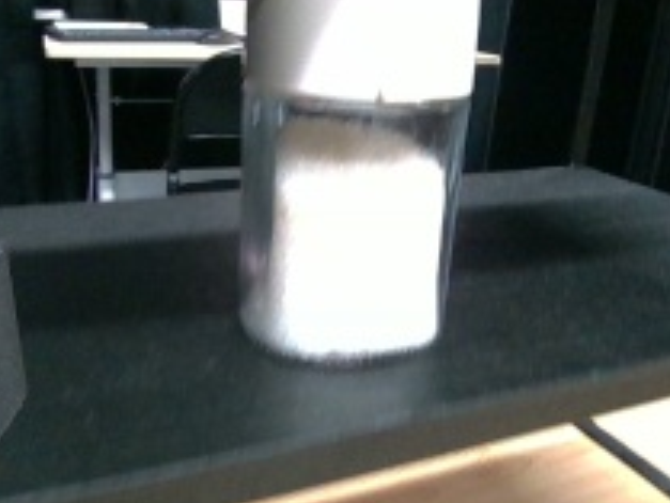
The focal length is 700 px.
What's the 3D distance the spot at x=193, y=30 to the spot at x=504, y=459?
Approximately 1.31 metres
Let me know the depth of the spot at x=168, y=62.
Approximately 1.24 metres
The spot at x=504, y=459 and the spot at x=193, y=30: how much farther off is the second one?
Approximately 1.08 metres
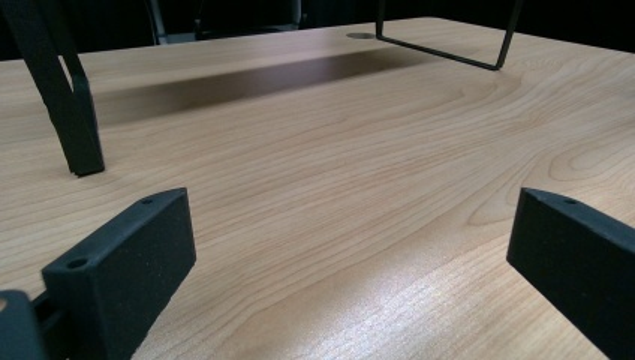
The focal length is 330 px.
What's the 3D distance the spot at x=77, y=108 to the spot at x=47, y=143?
Approximately 0.09 metres
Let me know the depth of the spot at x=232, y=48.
Approximately 0.58 metres
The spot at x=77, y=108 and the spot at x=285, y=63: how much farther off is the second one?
Approximately 0.28 metres
